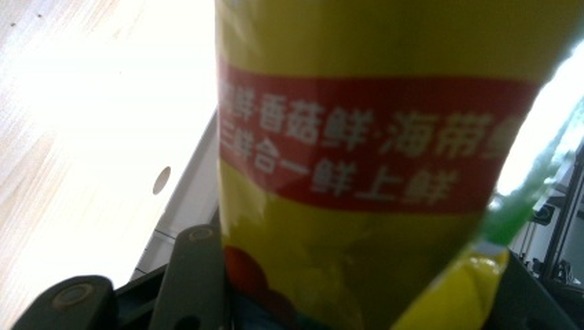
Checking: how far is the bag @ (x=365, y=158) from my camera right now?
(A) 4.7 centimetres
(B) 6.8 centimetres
(A)

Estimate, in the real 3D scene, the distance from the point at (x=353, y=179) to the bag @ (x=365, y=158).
0.4 centimetres

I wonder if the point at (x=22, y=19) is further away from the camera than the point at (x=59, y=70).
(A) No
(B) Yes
(A)

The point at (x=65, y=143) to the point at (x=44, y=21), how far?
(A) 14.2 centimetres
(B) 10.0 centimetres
(B)

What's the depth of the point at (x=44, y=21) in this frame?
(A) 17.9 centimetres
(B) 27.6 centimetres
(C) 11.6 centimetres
(A)

